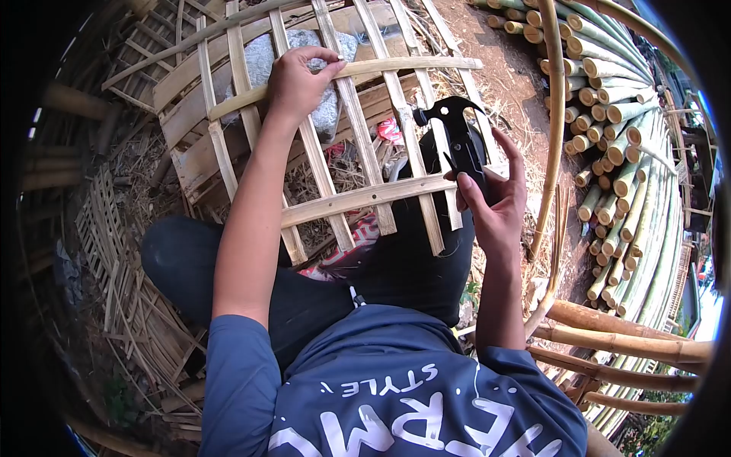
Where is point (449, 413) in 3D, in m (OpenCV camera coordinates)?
(0.081, 0.186, 0.183)

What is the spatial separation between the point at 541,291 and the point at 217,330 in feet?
3.962

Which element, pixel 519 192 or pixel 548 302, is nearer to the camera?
pixel 519 192

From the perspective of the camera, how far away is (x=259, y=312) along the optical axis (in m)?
0.257

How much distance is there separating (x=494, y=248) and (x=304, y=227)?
0.625 metres

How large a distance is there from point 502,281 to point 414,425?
0.663 ft

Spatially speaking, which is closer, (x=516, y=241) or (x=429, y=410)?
(x=429, y=410)

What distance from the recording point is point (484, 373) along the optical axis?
0.795 feet

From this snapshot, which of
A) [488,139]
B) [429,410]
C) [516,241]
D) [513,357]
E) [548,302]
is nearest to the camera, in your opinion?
[429,410]

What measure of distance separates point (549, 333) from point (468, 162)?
0.876 meters

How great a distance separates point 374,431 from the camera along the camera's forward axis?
17.8cm

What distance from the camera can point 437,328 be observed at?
15.50 inches

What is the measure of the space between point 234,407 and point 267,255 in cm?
18.3

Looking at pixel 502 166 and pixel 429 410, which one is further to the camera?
pixel 502 166

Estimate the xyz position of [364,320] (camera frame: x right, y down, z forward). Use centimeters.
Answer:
(-1.2, 13.4, 35.5)

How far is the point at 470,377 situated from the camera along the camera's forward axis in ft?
0.767

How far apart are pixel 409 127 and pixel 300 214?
0.648ft

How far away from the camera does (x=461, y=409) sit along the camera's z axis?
0.183 meters

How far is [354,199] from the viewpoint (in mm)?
315

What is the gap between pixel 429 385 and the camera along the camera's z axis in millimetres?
240

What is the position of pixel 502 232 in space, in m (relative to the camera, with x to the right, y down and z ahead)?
(0.144, -0.004, 0.229)

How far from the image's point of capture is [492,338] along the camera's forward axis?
1.013ft

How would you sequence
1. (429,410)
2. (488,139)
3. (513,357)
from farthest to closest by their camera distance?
(488,139)
(513,357)
(429,410)
